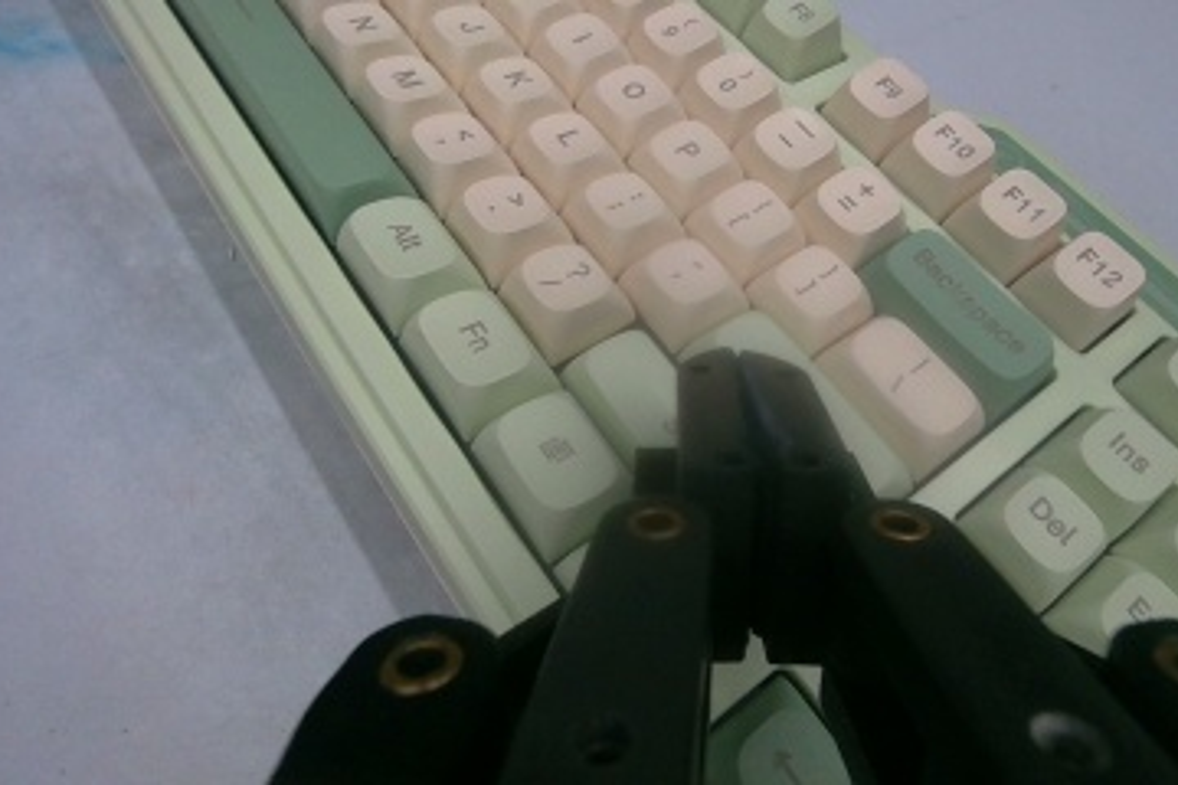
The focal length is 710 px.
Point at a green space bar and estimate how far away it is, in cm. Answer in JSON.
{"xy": [322, 142], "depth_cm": 12.8}
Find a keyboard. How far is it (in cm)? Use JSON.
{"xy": [551, 191], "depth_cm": 13.4}
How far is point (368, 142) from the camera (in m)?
0.130
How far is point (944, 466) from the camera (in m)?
0.120
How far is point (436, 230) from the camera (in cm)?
12.2
